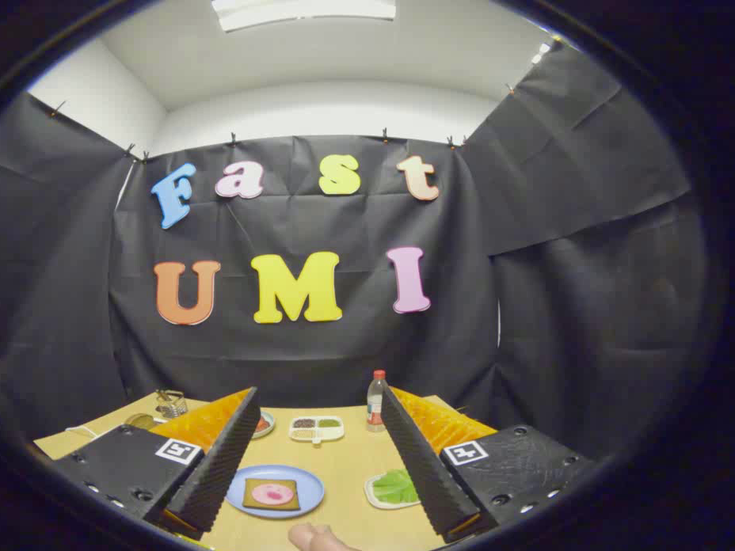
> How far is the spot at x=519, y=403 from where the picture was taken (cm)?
roughly 81.5 cm
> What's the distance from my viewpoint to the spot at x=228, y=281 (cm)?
roughly 92.3 cm
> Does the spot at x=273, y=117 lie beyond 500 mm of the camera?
yep
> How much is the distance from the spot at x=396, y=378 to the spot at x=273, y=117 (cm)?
roughly 172.2 cm
